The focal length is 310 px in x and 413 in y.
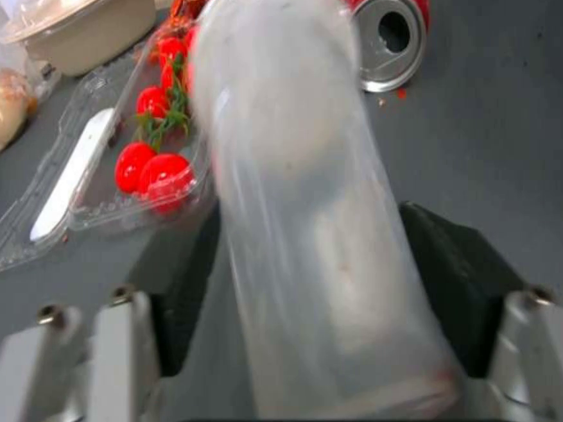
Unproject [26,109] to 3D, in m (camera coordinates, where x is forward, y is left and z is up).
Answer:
(0.370, 0.304, 0.091)

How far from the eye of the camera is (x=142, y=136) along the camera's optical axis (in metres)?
0.26

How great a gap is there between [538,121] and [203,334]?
0.20m

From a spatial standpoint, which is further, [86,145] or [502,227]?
[86,145]

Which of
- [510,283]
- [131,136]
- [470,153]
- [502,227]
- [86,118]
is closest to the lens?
[510,283]

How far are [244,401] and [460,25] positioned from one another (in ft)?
0.81

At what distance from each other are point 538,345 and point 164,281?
0.09 m

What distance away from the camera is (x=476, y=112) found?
0.18 metres

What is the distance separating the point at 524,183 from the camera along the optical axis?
0.15 m

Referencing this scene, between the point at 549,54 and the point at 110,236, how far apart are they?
0.30 m

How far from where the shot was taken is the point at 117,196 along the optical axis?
9.19 inches

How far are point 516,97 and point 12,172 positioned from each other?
45.0 centimetres

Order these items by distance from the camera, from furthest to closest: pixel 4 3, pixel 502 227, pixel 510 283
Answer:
pixel 4 3
pixel 502 227
pixel 510 283

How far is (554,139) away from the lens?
0.16m

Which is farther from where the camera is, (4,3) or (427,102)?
(4,3)

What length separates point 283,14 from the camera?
0.425 ft

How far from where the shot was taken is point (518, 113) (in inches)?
6.85

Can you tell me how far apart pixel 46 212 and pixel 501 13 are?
38.2 cm

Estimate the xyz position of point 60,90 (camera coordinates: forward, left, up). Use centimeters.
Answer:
(41.8, 29.9, 12.3)

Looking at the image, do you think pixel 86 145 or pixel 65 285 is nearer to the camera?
pixel 65 285

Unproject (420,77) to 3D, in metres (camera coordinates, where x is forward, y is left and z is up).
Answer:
(0.215, -0.097, 0.070)

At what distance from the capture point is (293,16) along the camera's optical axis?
0.13 m

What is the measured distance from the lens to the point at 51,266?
0.748 ft
